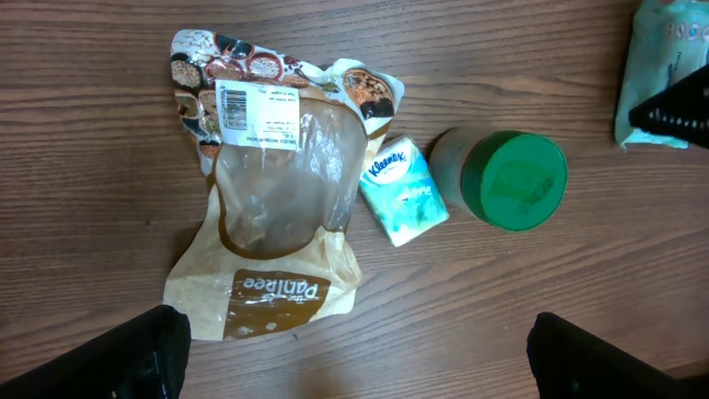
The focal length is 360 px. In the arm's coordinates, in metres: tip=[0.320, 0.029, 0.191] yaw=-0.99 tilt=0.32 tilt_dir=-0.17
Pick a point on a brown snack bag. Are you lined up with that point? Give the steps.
Brown snack bag: pixel (271, 211)
Spot straight below the gripper: (303, 198)
Offset right in the picture ≈ -0.022 m
Offset up in the picture ≈ -0.011 m
Picture right, in the arm's axes = (cos(yaw), sin(yaw)) = (cos(-0.99), sin(-0.99)) = (0.549, -0.836)
Picture up, in the arm's axes = (-sin(yaw), cos(yaw)) = (0.836, 0.549)
Move = offset right · picture right + offset up · picture up = -0.022 · (0.549, -0.836) + (-0.011) · (0.836, 0.549) = (-0.021, 0.012) m
Goal = tip + move = (0.320, 0.029) + (-0.021, 0.012) = (0.299, 0.041) m
Length of the move = √((-0.021)² + 0.012²) = 0.024 m
Lined up (within 0.02 m)? 0.024 ≥ 0.02, so no
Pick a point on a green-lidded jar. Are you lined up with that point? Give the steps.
Green-lidded jar: pixel (510, 181)
Spot straight below the gripper: (303, 198)
Offset right in the picture ≈ 0.130 m
Offset up in the picture ≈ 0.016 m
Picture right, in the arm's axes = (cos(yaw), sin(yaw)) = (cos(-0.99), sin(-0.99)) = (0.549, -0.836)
Picture up, in the arm's axes = (-sin(yaw), cos(yaw)) = (0.836, 0.549)
Move = offset right · picture right + offset up · picture up = 0.130 · (0.549, -0.836) + 0.016 · (0.836, 0.549) = (0.085, -0.100) m
Goal = tip + move = (0.320, 0.029) + (0.085, -0.100) = (0.405, -0.071) m
Length of the move = √(0.085² + (-0.100)²) = 0.131 m
Lined up (within 0.02 m)? 0.131 ≥ 0.02, so no
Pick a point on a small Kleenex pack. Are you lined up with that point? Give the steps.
Small Kleenex pack: pixel (404, 190)
Spot straight below the gripper: (303, 198)
Offset right in the picture ≈ 0.078 m
Offset up in the picture ≈ 0.001 m
Picture right, in the arm's axes = (cos(yaw), sin(yaw)) = (cos(-0.99), sin(-0.99)) = (0.549, -0.836)
Picture up, in the arm's axes = (-sin(yaw), cos(yaw)) = (0.836, 0.549)
Move = offset right · picture right + offset up · picture up = 0.078 · (0.549, -0.836) + 0.001 · (0.836, 0.549) = (0.044, -0.065) m
Goal = tip + move = (0.320, 0.029) + (0.044, -0.065) = (0.364, -0.036) m
Length of the move = √(0.044² + (-0.065)²) = 0.078 m
Lined up (within 0.02 m)? 0.078 ≥ 0.02, so no
